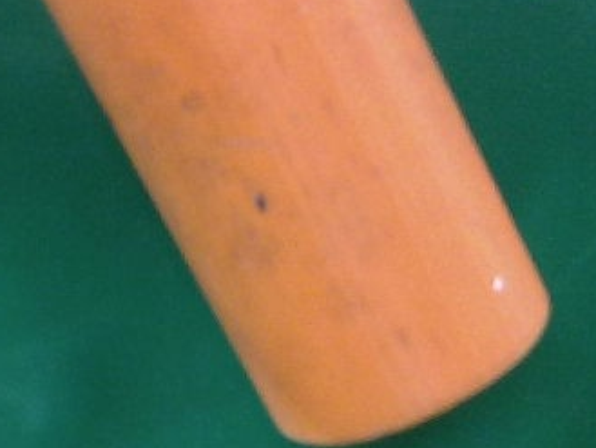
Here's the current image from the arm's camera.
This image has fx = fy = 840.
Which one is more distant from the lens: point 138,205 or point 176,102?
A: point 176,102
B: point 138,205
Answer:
B
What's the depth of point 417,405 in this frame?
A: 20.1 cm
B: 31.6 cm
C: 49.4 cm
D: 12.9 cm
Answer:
D
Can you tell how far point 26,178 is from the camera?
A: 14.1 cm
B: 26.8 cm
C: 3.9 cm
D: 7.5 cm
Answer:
A
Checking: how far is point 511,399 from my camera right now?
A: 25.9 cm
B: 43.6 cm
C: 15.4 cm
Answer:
C
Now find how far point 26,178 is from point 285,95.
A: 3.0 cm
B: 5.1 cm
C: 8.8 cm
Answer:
B
